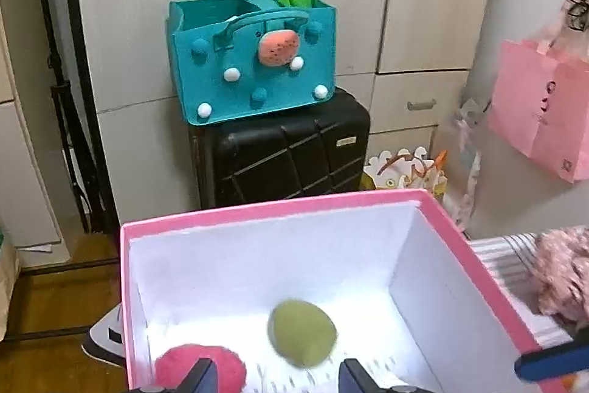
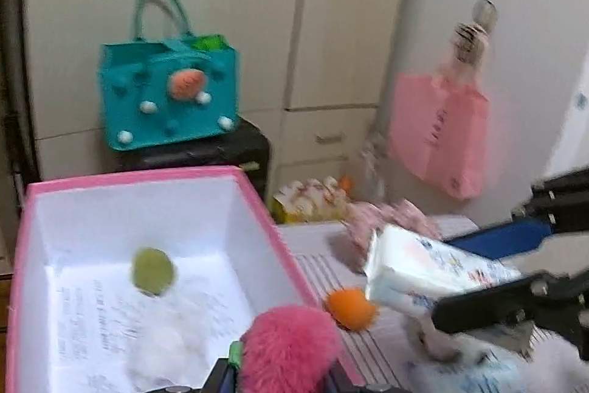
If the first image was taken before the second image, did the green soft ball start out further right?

Yes

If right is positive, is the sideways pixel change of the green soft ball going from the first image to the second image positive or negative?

Negative

